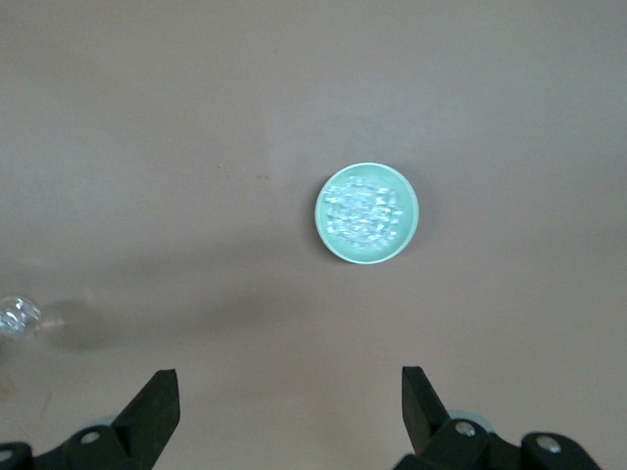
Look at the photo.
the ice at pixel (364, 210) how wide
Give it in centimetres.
Around 10.0 centimeters

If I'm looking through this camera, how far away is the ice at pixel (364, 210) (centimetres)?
Around 52.6 centimeters

